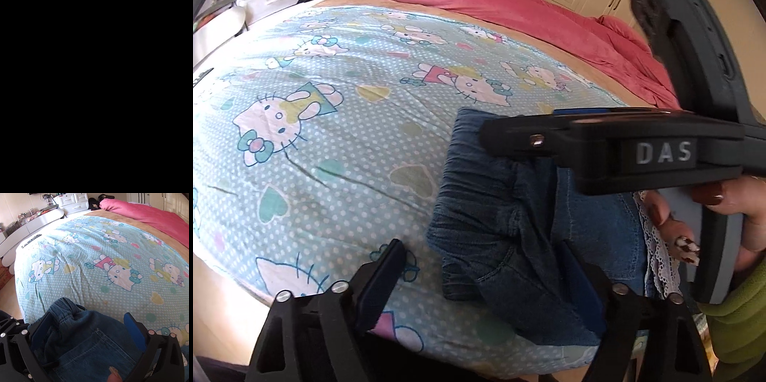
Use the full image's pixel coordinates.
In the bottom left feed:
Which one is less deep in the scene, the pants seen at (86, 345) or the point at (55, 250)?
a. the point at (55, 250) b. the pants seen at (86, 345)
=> b.
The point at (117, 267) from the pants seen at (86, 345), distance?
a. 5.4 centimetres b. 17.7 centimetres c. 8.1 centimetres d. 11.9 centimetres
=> b.
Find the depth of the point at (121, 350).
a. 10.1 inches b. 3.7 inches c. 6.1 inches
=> b.
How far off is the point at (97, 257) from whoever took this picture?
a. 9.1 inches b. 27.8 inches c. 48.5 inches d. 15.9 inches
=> a.
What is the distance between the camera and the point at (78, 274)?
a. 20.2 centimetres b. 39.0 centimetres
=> a.
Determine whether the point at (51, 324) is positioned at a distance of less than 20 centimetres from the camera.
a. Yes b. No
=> a.
